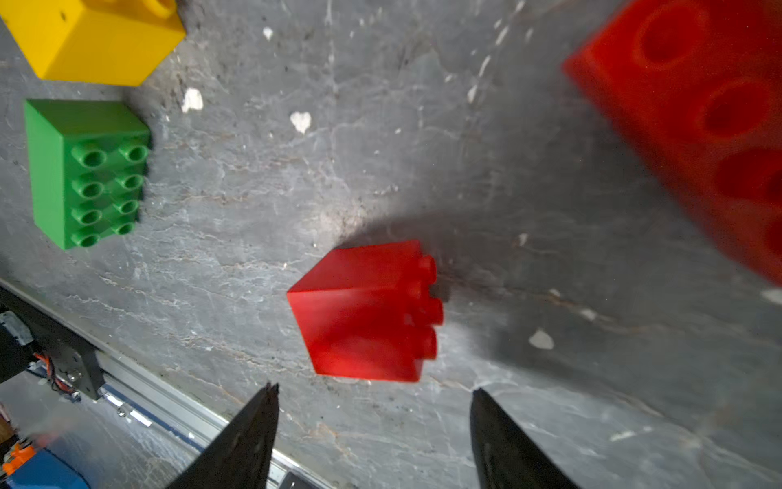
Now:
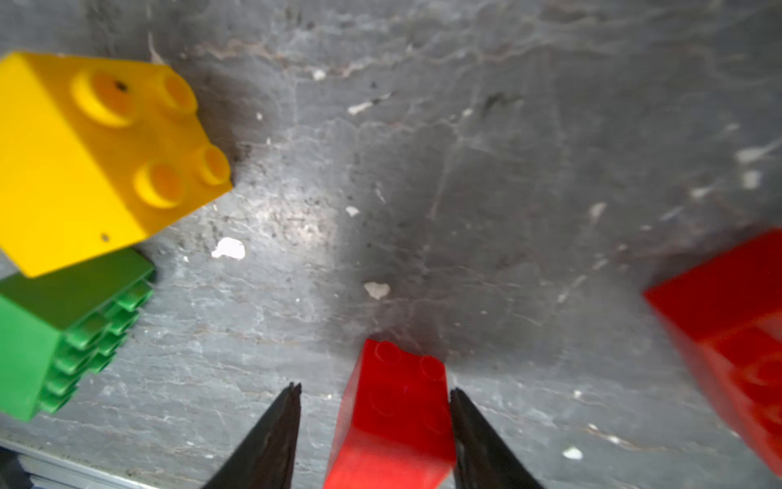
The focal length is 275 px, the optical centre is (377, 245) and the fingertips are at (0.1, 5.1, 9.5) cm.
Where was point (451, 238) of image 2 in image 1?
[350, 42]
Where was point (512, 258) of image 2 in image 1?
[410, 50]
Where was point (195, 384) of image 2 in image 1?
[188, 259]
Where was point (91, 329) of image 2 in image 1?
[91, 150]
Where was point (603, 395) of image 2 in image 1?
[556, 239]
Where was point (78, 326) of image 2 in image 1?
[80, 142]
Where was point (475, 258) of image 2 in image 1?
[376, 60]
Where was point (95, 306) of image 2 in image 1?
[93, 132]
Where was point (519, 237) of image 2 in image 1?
[411, 22]
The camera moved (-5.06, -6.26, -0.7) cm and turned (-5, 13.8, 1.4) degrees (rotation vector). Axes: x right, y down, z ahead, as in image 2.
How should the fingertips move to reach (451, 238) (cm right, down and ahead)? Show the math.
Match in image 1: (350, 42)
Lens distortion: small
Corrected for the turn = (350, 42) rotated by (5, -13.8, -1.4) degrees = (269, -10)
Disparity in y = -10 - 238 = -248 px
Pixels from centre = -10 - 245 = -255 px
Depth = (focal length * move down - pixels from centre * move ahead) / disparity = (275 * (-6.26) - (-255) * (-0.7)) / (-248) = (-1721.5 - 178.5) / (-248) = -1900 / (-248) = 7.7 cm
Right of the camera = (x - centre x) * depth / focal length = (451 - 377) * 7.7 / 275 = 2.1 cm
Down from the camera = (y - centre y) * depth / focal length = (238 - 245) * 7.7 / 275 = -0.2 cm
Offset = (right, down, depth) - fingertips = (2.1, -0.2, 7.7) - (0.1, 5.1, 9.5) = (2.0, -5.3, -1.8) cm
Would closing now pinch that exact spot? no
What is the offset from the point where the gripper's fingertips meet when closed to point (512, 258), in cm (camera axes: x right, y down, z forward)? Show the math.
Match in image 1: (410, 50)
Lens distortion: small
Corrected for the turn = (410, 50) rotated by (5, -13.8, -1.4) degrees = (338, 11)
Disparity in y = 11 - 258 = -247 px
Pixels from centre = 11 - 245 = -234 px
Depth = (focal length * move down - pixels from centre * move ahead) / disparity = (275 * (-6.26) - (-234) * (-0.7)) / (-247) = (-1721.5 - 163.8) / (-247) = -1885.3 / (-247) = 7.6 cm
Right of the camera = (x - centre x) * depth / focal length = (512 - 377) * 7.6 / 275 = 3.7 cm
Down from the camera = (y - centre y) * depth / focal length = (258 - 245) * 7.6 / 275 = 0.4 cm
Offset = (right, down, depth) - fingertips = (3.7, 0.4, 7.6) - (0.1, 5.1, 9.5) = (3.6, -4.7, -1.9) cm
Would closing now pinch that exact spot? no
